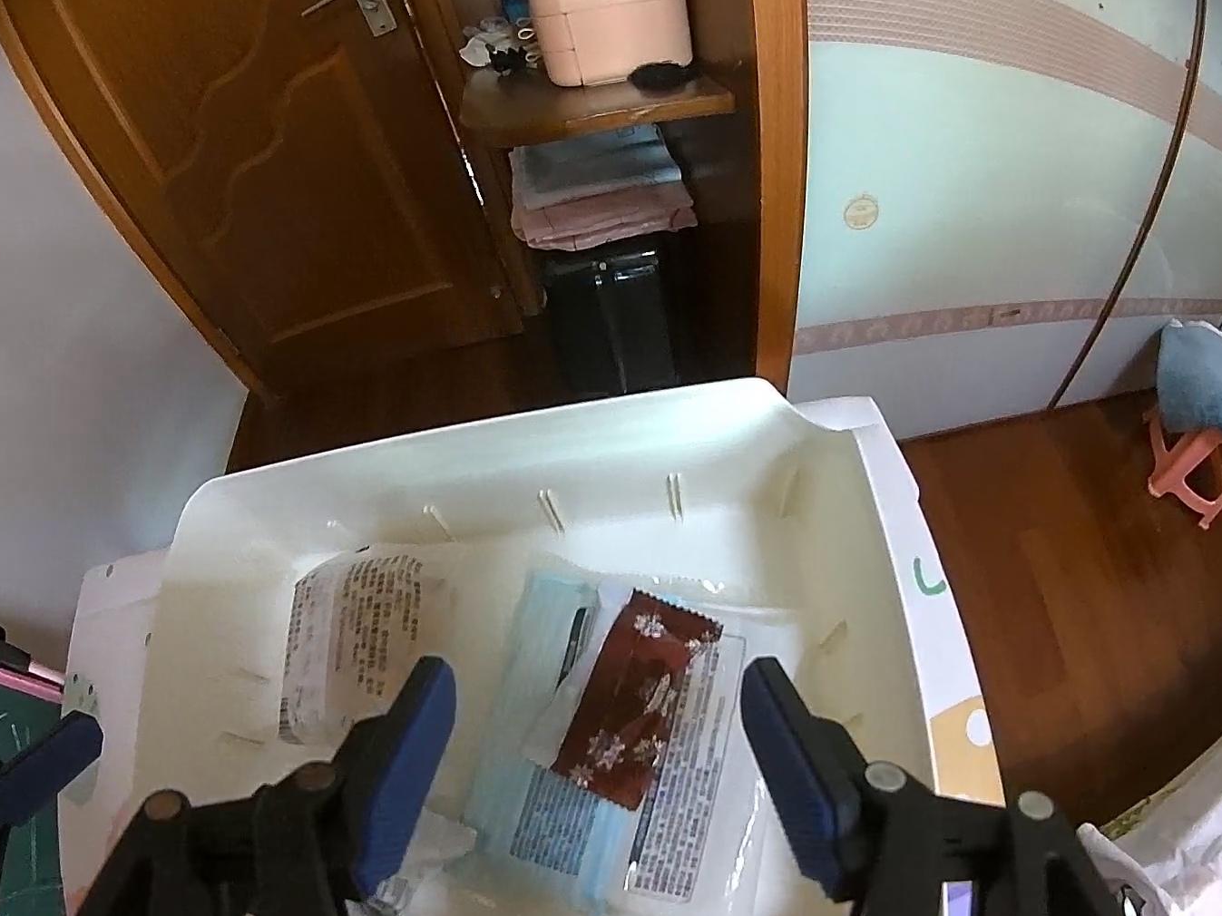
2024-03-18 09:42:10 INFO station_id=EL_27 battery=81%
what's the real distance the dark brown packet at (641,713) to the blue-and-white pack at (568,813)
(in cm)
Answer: 5.0
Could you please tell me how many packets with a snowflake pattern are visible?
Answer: Just one
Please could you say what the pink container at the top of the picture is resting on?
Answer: A wooden shelf
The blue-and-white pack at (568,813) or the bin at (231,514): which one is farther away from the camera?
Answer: bin
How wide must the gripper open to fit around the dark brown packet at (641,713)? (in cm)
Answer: 3.4
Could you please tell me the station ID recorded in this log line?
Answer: The station ID recorded is EL_27.
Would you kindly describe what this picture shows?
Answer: A gripper with blue-padded fingers reaches over a white plastic tub holding several packets, in a room with a wooden door, a shelf and a wooden floor.
